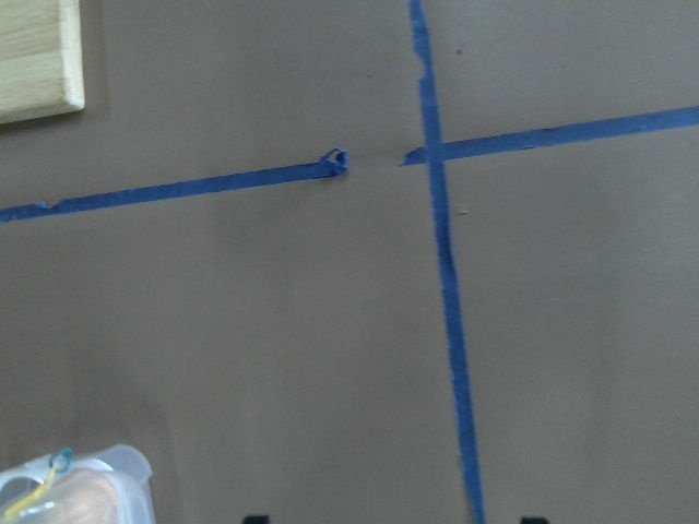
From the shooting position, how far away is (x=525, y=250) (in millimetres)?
291

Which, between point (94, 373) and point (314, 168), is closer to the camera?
point (314, 168)

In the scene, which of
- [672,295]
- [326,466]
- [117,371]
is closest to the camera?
[672,295]

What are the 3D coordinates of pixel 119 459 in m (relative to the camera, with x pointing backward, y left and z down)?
(-0.328, 0.150, 0.129)

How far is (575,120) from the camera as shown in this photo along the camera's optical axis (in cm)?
28.7

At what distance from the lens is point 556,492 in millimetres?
286

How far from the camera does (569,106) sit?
28.7cm

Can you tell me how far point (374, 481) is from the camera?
30.5 centimetres

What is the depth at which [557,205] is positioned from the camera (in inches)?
11.33

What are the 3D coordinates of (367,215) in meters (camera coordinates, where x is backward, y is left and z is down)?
(-0.309, -0.010, -0.027)

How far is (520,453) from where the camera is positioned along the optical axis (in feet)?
0.951

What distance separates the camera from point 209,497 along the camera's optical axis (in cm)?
32.4

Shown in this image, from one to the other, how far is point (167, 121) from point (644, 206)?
0.971 ft

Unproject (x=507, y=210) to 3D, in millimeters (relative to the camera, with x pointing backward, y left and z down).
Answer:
(-293, -91, -29)

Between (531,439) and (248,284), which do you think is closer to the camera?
(531,439)

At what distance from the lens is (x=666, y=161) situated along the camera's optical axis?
0.277 metres

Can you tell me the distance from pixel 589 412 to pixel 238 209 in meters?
0.241

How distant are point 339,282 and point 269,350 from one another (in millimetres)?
63

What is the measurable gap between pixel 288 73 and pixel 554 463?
0.282 m

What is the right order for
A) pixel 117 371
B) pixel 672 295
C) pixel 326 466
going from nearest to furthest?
pixel 672 295
pixel 326 466
pixel 117 371

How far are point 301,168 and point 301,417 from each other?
15.6cm

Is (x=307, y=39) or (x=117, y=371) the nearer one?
(x=307, y=39)

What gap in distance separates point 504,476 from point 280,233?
0.197 m
